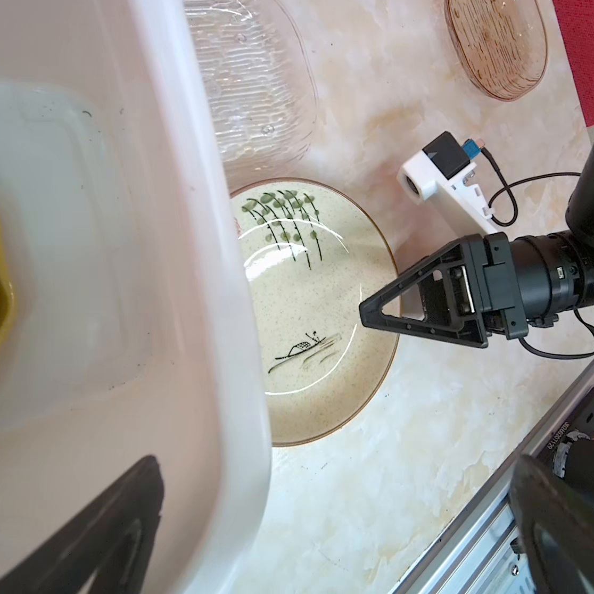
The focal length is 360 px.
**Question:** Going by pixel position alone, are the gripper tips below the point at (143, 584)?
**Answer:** no

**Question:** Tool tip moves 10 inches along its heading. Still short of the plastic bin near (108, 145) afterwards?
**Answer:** no

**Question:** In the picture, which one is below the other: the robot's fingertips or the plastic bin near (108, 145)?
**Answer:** the robot's fingertips

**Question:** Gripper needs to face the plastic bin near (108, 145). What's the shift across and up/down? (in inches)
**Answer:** left: 5.8 and up: 2.0

